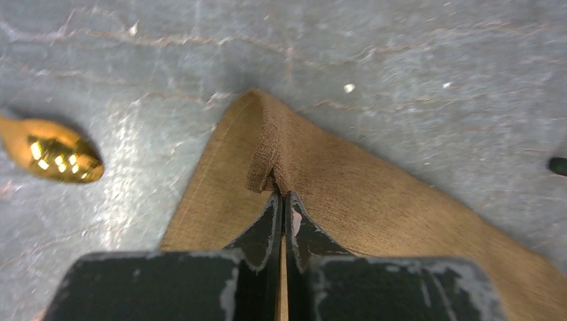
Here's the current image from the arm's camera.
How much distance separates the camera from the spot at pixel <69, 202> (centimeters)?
19.5
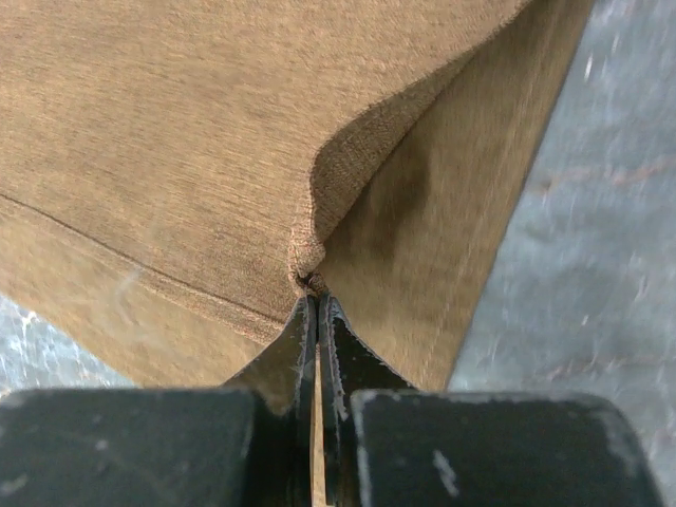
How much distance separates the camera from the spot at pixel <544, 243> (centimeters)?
14.6
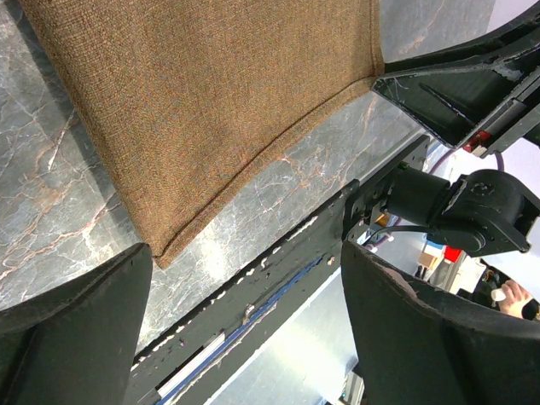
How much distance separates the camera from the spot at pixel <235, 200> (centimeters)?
26.0
